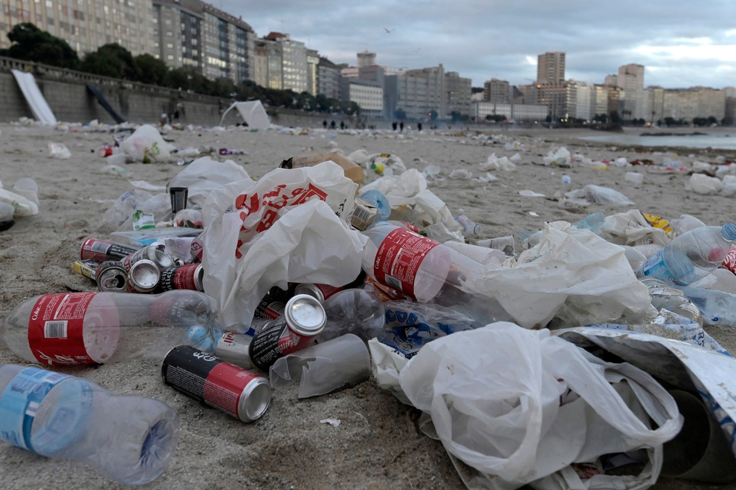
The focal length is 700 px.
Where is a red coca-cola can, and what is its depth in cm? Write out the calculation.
Location: (183, 278)
Edge pixels: (160, 281), (204, 275)
Span in the image = √((204 − 160)² + (281 − 275)²) = 44 px
Real span ≈ 6.4 cm
Distance from the camera = focal length × real span / span in the image = 700 × 6.4 / 44 = 101.8 cm
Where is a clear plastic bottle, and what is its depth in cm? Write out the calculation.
Location: (428, 272)
Edge pixels: (364, 233), (511, 319)
Span in the image = √((511 − 364)² + (319 − 233)²) = 170 px
Real span ≈ 24.0 cm
Distance from the camera = focal length × real span / span in the image = 700 × 24.0 / 170 = 98.8 cm
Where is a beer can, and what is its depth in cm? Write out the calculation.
Location: (216, 383)
Edge pixels: (163, 359), (268, 405)
Span in the image = √((268 − 163)² + (405 − 359)²) = 115 px
Real span ≈ 12.9 cm
Distance from the camera = focal length × real span / span in the image = 700 × 12.9 / 115 = 78.5 cm
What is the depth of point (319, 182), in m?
1.057
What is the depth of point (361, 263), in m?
1.022
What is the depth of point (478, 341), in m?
0.713
